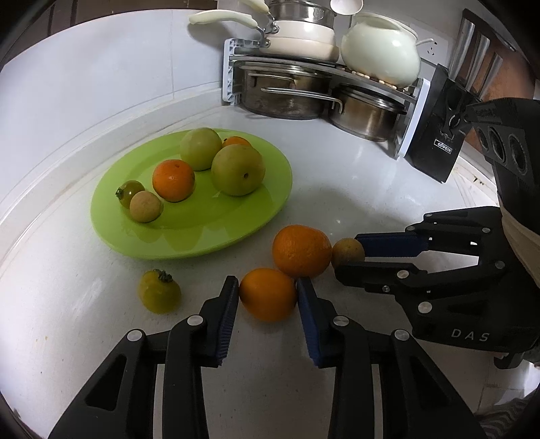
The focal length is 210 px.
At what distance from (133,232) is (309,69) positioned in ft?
1.239

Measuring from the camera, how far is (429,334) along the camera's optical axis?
5.7 centimetres

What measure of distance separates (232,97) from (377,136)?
33.2cm

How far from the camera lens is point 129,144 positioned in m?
0.269

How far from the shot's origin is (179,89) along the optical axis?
31.1 cm

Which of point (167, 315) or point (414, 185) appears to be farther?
point (414, 185)

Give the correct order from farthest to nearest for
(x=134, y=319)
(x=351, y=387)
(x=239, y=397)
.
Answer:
(x=134, y=319)
(x=239, y=397)
(x=351, y=387)

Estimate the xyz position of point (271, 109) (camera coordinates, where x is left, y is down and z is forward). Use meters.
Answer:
(-0.007, -0.235, 0.360)

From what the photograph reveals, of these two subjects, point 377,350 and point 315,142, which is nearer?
point 377,350

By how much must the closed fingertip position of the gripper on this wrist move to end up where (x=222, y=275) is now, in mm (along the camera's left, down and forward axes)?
(32, -2, 14)

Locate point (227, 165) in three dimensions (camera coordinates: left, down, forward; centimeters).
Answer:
(3.3, -5.3, 16.5)

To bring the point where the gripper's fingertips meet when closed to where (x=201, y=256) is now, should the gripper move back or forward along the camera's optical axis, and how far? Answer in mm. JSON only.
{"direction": "forward", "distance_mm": 22}

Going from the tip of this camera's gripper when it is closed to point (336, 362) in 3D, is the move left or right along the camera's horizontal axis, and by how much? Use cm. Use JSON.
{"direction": "right", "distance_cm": 2.7}

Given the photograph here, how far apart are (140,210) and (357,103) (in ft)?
1.290

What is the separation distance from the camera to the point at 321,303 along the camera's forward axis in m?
0.092

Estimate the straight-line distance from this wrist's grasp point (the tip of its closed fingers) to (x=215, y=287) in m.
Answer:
0.038

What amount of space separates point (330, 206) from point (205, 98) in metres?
0.360

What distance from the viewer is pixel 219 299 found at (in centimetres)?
9.5

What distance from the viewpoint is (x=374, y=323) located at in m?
0.126

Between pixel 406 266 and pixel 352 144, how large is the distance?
30.3 centimetres

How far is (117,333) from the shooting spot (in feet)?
0.336

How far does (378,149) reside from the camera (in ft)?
1.102

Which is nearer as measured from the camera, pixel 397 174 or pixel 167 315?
pixel 167 315

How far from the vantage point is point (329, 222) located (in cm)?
19.0

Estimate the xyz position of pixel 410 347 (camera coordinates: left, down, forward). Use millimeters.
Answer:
(-53, 44, 54)

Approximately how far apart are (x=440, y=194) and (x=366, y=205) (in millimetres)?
204

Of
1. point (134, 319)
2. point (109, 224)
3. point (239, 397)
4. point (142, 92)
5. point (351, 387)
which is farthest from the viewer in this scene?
point (142, 92)
